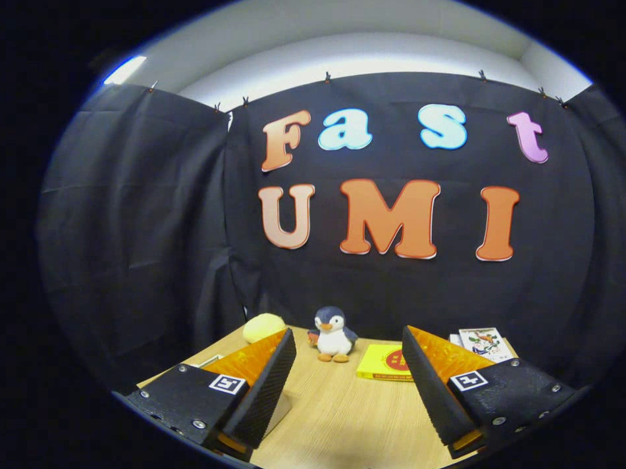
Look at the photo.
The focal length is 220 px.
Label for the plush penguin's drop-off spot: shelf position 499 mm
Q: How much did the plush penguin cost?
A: Can't tell from the photo.
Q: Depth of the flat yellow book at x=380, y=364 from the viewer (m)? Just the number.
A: 0.504
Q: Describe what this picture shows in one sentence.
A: A fisheye view past two gripper fingers shows a wooden table with a plush penguin, a round yellow object, a flat yellow item and some cards, in front of a black curtain with colourful letters spelling "Fast UMI".
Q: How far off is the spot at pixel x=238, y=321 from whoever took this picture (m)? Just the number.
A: 1.113
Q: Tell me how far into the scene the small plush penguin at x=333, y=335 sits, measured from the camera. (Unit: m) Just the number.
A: 0.618
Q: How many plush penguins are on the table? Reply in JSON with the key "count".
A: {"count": 1}
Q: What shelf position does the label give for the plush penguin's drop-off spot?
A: 499 mm
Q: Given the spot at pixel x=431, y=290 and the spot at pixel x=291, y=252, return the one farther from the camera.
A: spot at pixel x=291, y=252
